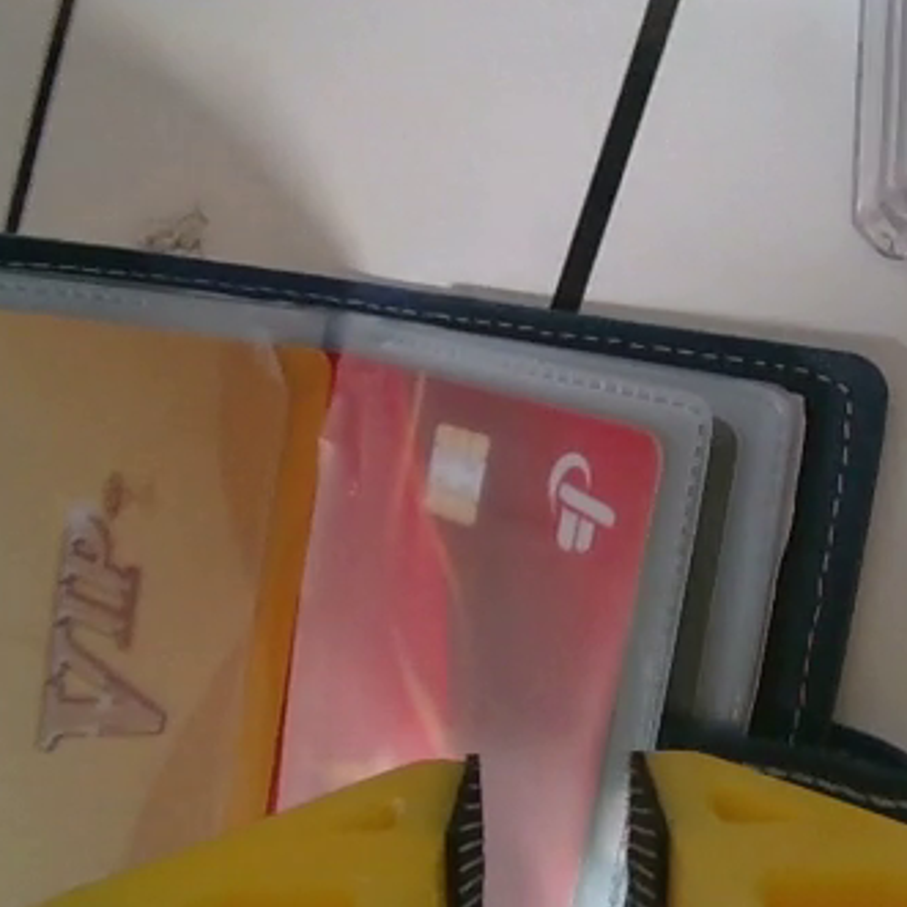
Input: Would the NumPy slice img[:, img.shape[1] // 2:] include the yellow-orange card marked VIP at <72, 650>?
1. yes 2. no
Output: 2
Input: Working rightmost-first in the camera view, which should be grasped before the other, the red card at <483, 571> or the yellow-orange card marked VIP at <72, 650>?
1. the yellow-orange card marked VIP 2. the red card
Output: 2
